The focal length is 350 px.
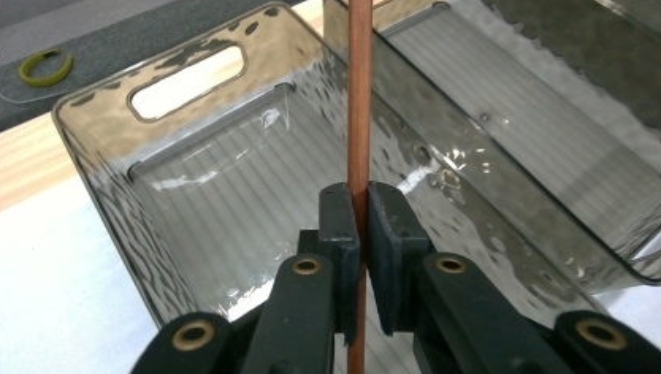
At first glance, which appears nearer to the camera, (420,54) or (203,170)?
(203,170)

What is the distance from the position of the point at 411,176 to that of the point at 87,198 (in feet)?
0.74

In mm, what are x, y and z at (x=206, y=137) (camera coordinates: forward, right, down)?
(270, -97, -39)

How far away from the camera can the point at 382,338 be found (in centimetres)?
20.7

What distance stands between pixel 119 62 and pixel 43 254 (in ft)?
4.20

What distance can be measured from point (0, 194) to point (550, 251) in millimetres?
365

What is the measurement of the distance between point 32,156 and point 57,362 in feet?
0.53

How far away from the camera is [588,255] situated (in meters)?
0.17

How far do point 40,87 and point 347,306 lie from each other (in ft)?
5.03

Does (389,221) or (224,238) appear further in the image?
(224,238)

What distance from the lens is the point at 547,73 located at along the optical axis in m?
0.29

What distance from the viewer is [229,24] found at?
0.23m

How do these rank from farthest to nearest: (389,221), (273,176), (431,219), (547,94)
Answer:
1. (547,94)
2. (273,176)
3. (431,219)
4. (389,221)

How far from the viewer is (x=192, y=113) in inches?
10.31

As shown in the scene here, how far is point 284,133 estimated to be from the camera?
0.895 feet

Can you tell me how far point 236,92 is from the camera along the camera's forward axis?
0.907 feet

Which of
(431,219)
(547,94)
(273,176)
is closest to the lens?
(431,219)

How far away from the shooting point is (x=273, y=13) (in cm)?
23.5

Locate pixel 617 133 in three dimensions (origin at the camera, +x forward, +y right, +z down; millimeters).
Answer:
(273, 229, -42)

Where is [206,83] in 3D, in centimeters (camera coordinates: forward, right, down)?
(24.9, -9.0, -7.5)

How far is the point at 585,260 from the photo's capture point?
0.17 m

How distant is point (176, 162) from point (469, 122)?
0.21 m

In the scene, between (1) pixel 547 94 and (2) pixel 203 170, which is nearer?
(2) pixel 203 170
